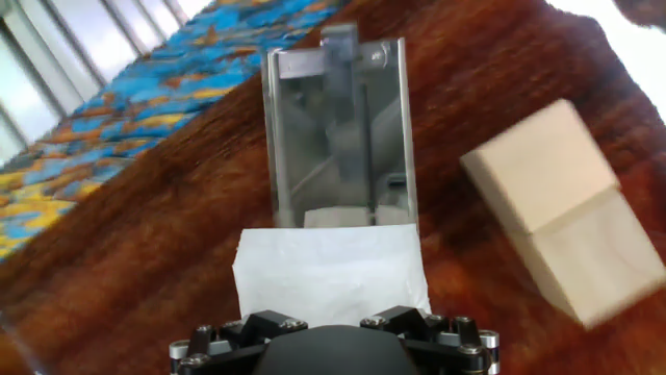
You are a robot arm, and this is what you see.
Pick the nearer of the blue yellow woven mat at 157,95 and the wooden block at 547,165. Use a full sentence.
Comparing the blue yellow woven mat at 157,95 with the wooden block at 547,165, the nearer to the camera is the wooden block.

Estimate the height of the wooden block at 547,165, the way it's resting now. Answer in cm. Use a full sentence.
In this pose, the height of the wooden block at 547,165 is 5.9 cm.

